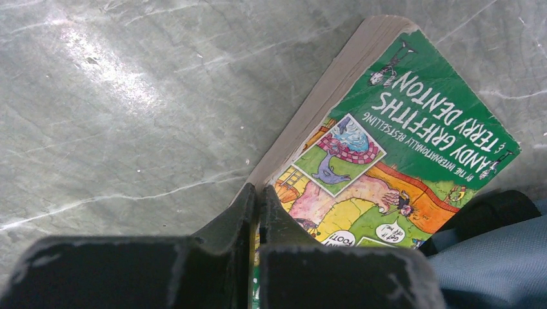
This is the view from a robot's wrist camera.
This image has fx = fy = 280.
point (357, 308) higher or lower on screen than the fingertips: Lower
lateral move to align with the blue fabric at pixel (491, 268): Right by 5.9 in
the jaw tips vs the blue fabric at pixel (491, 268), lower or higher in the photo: Higher
